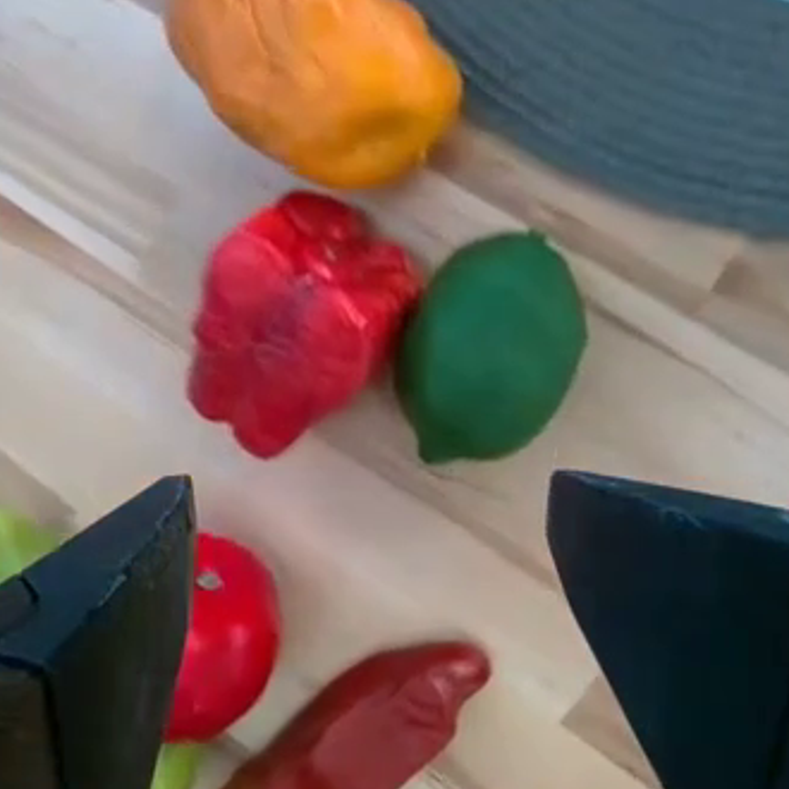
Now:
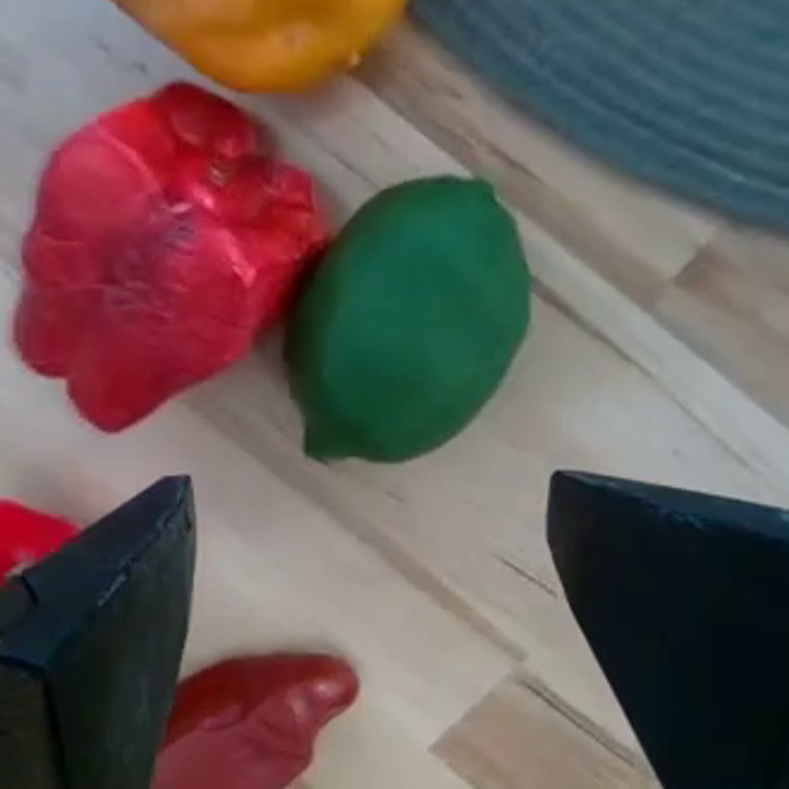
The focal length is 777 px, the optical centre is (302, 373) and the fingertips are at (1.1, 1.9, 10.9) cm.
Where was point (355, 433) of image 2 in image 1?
[457, 440]
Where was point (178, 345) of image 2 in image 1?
[312, 383]
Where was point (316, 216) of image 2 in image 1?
[409, 274]
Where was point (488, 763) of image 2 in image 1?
[615, 733]
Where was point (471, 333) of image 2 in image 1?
[540, 349]
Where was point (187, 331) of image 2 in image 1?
[319, 371]
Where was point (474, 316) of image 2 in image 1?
[540, 336]
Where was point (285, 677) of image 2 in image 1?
[426, 661]
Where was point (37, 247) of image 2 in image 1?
[204, 323]
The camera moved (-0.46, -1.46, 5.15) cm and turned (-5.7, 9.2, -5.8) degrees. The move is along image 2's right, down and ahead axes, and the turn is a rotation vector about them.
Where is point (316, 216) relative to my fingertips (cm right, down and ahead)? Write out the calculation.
Match in image 1: (409, 274)
Lens distortion: small
With the camera's turn undone = (409, 274) rotated by (5.7, -9.2, 5.8) degrees = (298, 201)
Shift in x = 298 - 316 = -18 px
Pixels from centre = 298 - 302 = -4 px
Depth = (focal length * move right - pixels from centre * move ahead) / shift = (777 * (-0.46) - (-4) * 5.15) / (-18) = (-357.42 - (-20.6)) / (-18) = -336.82 / (-18) = 18.7 cm
Right of the camera = (x - centre x) * depth / focal length = (316 - 302) * 18.7 / 777 = 0.3 cm
Down from the camera = (y - centre y) * depth / focal length = (216 - 373) * 18.7 / 777 = -3.8 cm
Offset = (right, down, depth) - fingertips = (0.3, -3.8, 18.7) - (1.1, 1.9, 10.9) = (-0.8, -5.7, 7.8) cm
If I closed now, would that point be between the fingertips? no
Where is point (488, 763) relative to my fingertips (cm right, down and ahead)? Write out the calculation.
Match in image 1: (615, 733)
Lens distortion: small
With the camera's turn undone = (615, 733) rotated by (5.7, -9.2, 5.8) degrees = (438, 650)
Shift in y = 650 - 763 = -113 px
Pixels from centre = 650 - 373 = 277 px
Depth = (focal length * move down - pixels from centre * move ahead) / shift = (777 * (-1.46) - 277 * 5.15) / (-113) = (-1134.42 - 1426.55) / (-113) = -2560.97 / (-113) = 22.7 cm
Right of the camera = (x - centre x) * depth / focal length = (488 - 302) * 22.7 / 777 = 5.4 cm
Down from the camera = (y - centre y) * depth / focal length = (763 - 373) * 22.7 / 777 = 11.4 cm
Offset = (right, down, depth) - fingertips = (5.4, 11.4, 22.7) - (1.1, 1.9, 10.9) = (4.3, 9.5, 11.8) cm
If I closed now, would that point be between the fingertips? no
